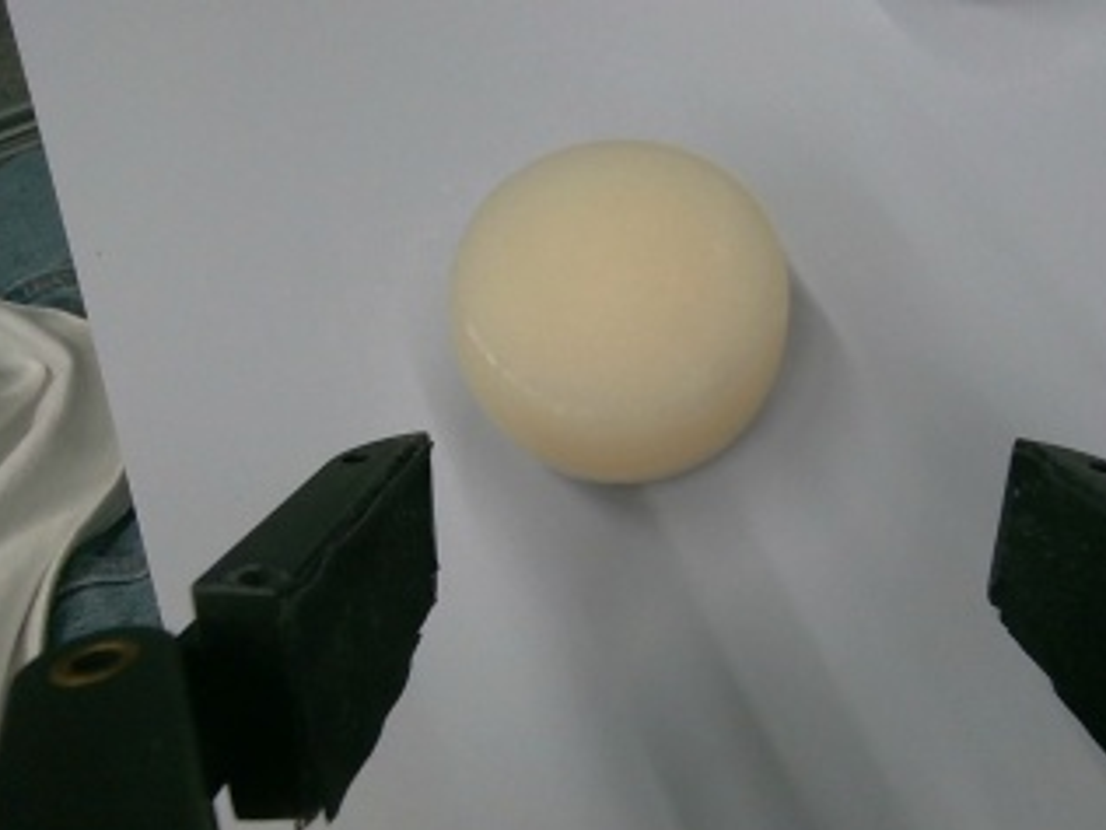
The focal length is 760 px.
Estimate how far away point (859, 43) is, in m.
0.194
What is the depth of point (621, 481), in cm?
14.4
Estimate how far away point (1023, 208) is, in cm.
17.3
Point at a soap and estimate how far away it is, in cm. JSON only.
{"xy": [621, 313], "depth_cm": 12.8}
